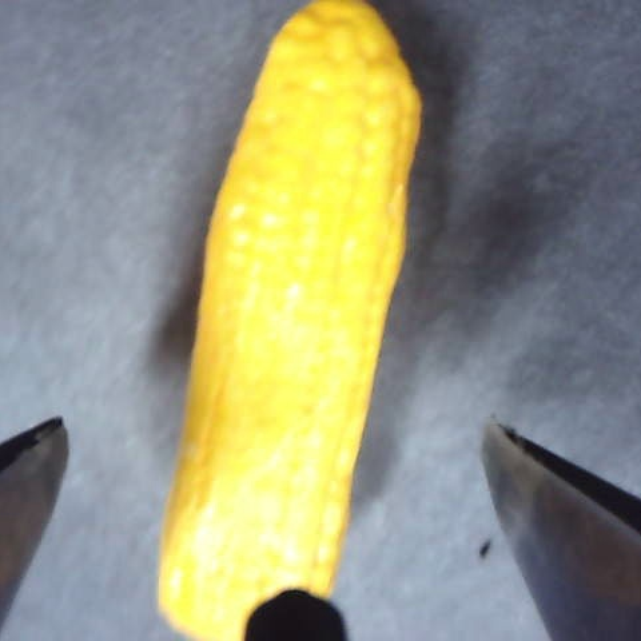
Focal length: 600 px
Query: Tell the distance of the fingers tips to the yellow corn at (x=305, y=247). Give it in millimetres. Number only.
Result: 46
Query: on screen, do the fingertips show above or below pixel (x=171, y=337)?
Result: below
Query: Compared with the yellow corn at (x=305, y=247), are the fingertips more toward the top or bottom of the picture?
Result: bottom
